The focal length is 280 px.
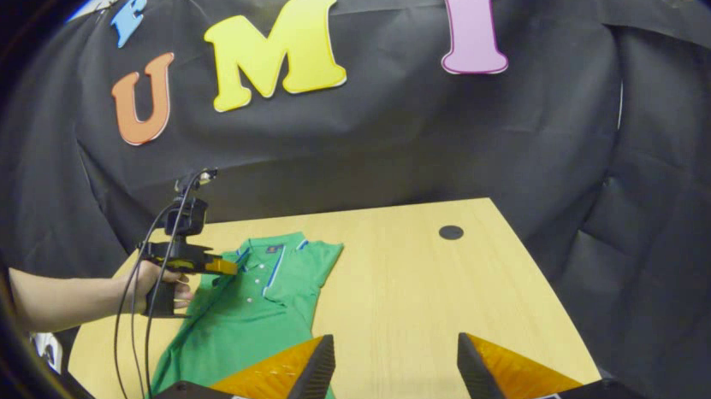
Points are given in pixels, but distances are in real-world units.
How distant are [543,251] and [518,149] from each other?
408 millimetres

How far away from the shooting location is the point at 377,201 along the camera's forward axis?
28.14 inches

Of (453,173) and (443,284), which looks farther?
(453,173)

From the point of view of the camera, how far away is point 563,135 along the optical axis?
52.9cm

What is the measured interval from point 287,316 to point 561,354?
42.9 centimetres

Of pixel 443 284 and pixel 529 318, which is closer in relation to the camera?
pixel 529 318

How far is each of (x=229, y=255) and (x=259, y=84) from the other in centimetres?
46.6

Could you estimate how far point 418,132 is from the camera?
1.984ft

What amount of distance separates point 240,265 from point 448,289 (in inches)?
16.89

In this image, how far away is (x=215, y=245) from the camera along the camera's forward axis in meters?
0.67

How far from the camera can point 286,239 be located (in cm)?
63.3

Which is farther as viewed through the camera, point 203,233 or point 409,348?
point 203,233

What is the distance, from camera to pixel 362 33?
1.645ft

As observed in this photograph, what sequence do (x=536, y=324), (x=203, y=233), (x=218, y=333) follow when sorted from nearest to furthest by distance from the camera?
(x=536, y=324), (x=218, y=333), (x=203, y=233)

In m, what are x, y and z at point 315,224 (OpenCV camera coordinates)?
(-0.104, 0.070, 0.695)

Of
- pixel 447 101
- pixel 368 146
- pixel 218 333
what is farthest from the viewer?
pixel 368 146

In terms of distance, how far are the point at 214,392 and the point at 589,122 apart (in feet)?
2.72

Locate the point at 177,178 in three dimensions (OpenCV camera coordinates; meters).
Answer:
(-0.546, -0.085, 0.707)

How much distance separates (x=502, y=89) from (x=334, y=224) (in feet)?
1.80

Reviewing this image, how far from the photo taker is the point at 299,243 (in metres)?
0.61

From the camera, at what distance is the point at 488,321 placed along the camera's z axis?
33.5 cm

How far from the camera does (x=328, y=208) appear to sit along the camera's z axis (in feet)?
2.42

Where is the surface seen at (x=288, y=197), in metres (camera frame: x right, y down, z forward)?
(-0.181, -0.007, 0.726)
